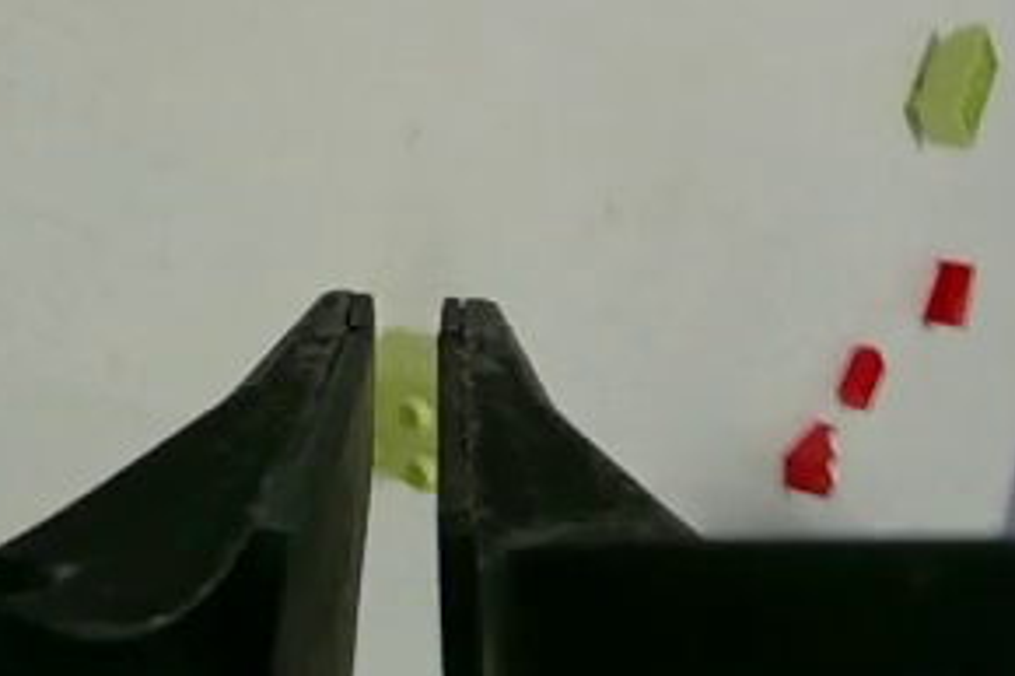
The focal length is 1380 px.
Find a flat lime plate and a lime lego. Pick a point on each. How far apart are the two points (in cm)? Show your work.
Flat lime plate: at (953, 82), depth ≈ 61.1 cm
Lime lego: at (404, 408), depth ≈ 34.0 cm
Gap across the image ≈ 25.4 cm
Depth gap = 61.1 - 34.0 = 27.1 cm
Total distance = √(gap across the image² + depth gap²) = √(25.4² + 27.1²) = 37.1 cm
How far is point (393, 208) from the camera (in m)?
0.343
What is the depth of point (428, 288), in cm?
35.9
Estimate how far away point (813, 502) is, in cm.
59.0
